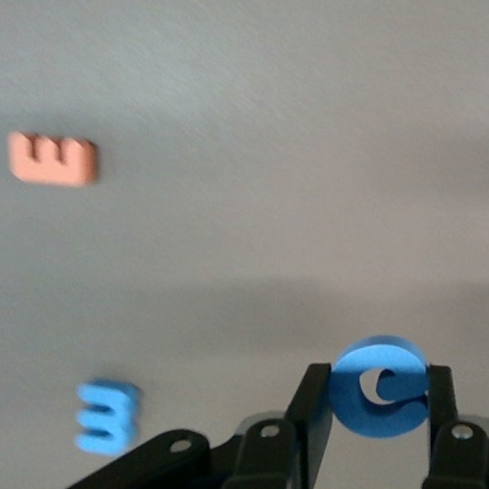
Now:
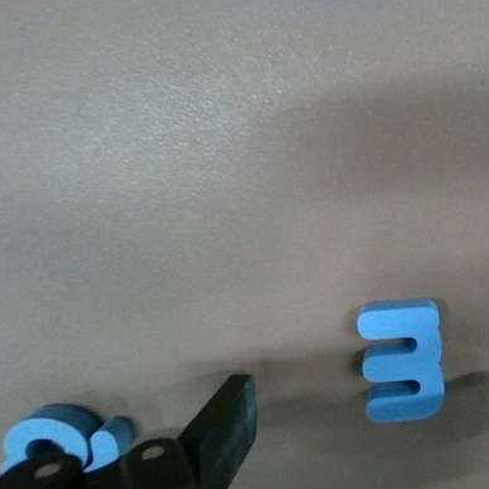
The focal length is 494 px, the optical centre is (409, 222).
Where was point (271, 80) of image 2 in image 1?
[56, 244]
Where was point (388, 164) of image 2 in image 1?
[117, 305]
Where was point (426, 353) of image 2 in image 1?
[115, 417]
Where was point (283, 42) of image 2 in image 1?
[67, 226]
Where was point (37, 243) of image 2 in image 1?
out of view
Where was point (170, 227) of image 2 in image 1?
out of view
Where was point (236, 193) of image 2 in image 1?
[25, 299]
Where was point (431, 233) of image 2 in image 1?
[137, 348]
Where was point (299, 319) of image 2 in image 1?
[51, 377]
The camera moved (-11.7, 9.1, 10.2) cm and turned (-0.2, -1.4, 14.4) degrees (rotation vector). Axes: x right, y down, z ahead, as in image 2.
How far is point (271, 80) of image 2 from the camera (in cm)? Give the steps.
Match in image 1: (56, 244)
Lens distortion: small
With the camera's turn undone = (56, 244) rotated by (0.2, 1.4, -14.4) degrees = (90, 326)
Parallax in y = 326 − 80 = 246 px
Pixels from centre = 326 − 222 = 104 px
Depth = (focal length × move down − pixels from centre × move ahead) / parallax = (494 × 9.1 − 104 × 10.2) / 246 = (4495.4 − 1060.8) / 246 = 3434.6 / 246 = 14.0 cm
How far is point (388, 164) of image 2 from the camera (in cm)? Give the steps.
Match in image 1: (117, 305)
Lens distortion: small
With the camera's turn undone = (117, 305) rotated by (0.2, 1.4, -14.4) degrees = (162, 370)
Parallax in x = 162 − 388 = -226 px
Pixels from centre = 162 − 409 = -247 px
Depth = (focal length × move right − pixels from centre × move ahead) / parallax = (494 × (-11.7) − (-247) × 10.2) / (-226) = (-5779.8 − (-2519.4)) / (-226) = -3260.4 / (-226) = 14.4 cm
